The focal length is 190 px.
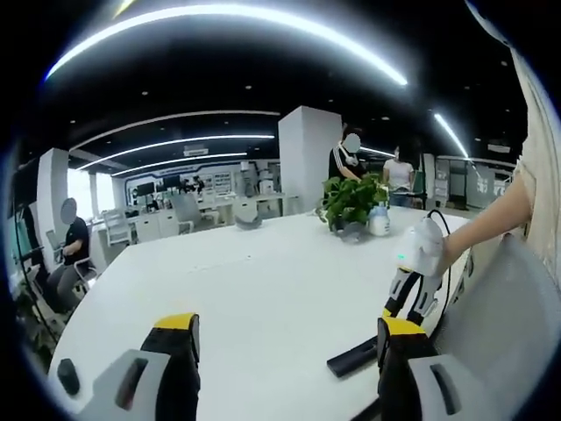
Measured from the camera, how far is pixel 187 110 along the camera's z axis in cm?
265.0

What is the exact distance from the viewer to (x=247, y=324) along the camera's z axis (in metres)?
0.33

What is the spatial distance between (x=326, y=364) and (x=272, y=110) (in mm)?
4028

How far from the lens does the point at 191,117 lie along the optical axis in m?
2.95

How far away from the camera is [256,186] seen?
349.1cm

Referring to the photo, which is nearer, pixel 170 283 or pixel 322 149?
pixel 170 283

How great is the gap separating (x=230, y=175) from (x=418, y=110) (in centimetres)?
471.8

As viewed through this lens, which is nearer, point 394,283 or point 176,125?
point 394,283

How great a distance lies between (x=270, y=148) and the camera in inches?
184.27

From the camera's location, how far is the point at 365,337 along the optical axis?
26.7 cm

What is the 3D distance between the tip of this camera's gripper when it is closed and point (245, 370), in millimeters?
209

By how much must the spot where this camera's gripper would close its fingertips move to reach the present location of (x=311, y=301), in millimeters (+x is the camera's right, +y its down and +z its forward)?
(52, 124, 271)

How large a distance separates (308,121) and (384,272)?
288.1 centimetres

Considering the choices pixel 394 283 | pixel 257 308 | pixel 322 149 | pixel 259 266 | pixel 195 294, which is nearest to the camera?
pixel 394 283

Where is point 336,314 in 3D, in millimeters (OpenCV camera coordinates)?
(96, 185, 343)

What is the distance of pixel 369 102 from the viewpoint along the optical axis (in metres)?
2.74

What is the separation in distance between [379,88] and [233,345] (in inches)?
141.09

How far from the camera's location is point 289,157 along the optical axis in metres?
3.14

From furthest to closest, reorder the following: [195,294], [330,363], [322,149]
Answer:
[322,149] → [195,294] → [330,363]

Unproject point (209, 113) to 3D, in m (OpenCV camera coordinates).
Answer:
(-1.626, -2.241, 2.976)

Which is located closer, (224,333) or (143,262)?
(224,333)

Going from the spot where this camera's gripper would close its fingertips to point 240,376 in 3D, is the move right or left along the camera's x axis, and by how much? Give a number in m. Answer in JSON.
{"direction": "left", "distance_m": 0.072}

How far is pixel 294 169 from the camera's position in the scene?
3.07 meters

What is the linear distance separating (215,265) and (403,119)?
14.757 feet

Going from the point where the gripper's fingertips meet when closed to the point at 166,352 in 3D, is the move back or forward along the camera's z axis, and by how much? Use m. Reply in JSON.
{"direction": "back", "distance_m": 0.068}

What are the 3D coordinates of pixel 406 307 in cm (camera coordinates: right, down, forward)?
(25.3, 17.9, 31.4)

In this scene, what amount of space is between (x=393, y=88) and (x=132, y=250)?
384.8cm
